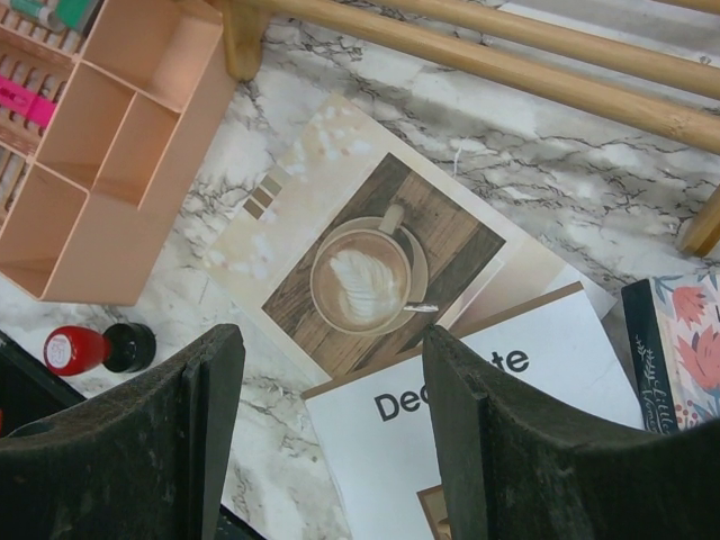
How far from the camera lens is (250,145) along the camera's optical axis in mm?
394

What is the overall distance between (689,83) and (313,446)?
322mm

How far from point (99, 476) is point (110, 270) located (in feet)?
1.12

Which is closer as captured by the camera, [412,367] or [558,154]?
[412,367]

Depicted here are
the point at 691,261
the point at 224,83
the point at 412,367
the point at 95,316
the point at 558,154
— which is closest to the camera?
the point at 412,367

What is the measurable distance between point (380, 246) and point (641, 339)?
0.494 ft

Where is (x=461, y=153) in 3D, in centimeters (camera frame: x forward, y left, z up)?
(34.2, -7.1, 8.1)

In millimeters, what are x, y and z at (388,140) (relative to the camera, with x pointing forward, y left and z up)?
(315, -18, 84)

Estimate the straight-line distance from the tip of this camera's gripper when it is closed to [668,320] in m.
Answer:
0.15

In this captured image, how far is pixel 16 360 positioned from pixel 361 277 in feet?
1.16

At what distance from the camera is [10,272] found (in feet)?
1.13

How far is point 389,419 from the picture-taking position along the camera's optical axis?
254 millimetres

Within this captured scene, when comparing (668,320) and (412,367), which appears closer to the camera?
(668,320)

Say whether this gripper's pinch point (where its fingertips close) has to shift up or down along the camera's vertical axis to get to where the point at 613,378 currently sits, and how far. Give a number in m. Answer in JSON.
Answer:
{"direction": "down", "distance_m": 0.030}

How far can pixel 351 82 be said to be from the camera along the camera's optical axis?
37.4cm

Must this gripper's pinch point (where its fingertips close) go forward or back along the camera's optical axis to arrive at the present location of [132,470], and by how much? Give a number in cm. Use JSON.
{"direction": "back", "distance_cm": 7.6}

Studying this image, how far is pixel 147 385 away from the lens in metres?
0.09

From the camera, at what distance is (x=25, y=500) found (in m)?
0.05

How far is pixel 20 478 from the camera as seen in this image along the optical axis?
0.05 meters

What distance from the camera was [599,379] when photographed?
22.6 cm

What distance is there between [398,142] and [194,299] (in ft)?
0.68

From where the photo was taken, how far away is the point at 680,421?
0.655 feet

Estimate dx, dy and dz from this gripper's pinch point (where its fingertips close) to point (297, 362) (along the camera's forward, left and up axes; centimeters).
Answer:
(16.5, 3.2, -4.0)

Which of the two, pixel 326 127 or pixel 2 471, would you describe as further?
pixel 326 127

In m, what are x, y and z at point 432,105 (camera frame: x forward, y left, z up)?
(0.353, -0.052, 0.119)

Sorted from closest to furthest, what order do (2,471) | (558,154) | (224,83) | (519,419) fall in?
1. (2,471)
2. (519,419)
3. (558,154)
4. (224,83)

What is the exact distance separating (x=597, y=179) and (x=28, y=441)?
329 mm
